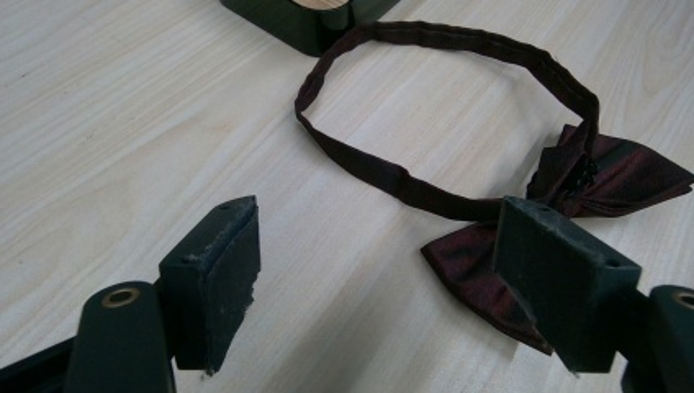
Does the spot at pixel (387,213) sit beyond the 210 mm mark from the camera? No
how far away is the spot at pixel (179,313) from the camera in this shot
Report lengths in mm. Looking through the camera, the spot at pixel (179,313) is about 69 mm away.
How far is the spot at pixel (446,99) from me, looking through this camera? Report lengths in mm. The camera sees the spot at pixel (446,99) at a depth of 199 mm.
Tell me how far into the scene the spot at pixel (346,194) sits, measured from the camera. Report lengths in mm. The spot at pixel (346,194) sits 168 mm from the camera.
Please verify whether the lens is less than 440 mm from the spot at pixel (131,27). Yes
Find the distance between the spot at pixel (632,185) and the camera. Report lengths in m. The camera is separated from the spot at pixel (632,185) by 0.16 m.
